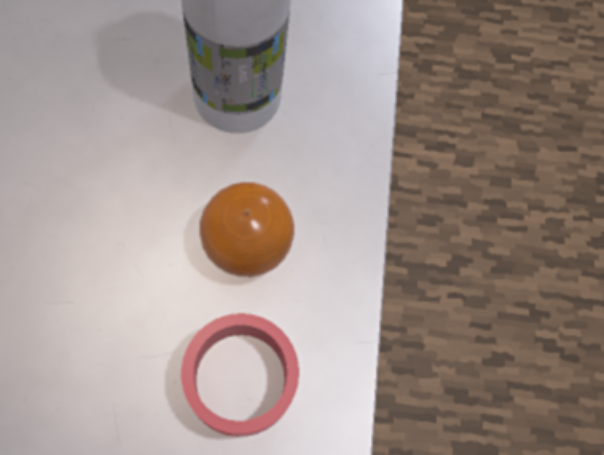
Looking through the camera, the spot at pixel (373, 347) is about 655 mm away.
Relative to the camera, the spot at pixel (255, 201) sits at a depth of 610 mm.
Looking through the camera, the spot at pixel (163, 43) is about 738 mm away.
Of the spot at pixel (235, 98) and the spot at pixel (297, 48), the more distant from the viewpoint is the spot at pixel (297, 48).
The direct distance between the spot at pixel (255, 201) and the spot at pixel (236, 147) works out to 115 mm.
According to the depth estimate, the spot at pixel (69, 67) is 721 mm from the camera.
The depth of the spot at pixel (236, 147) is 707 mm.
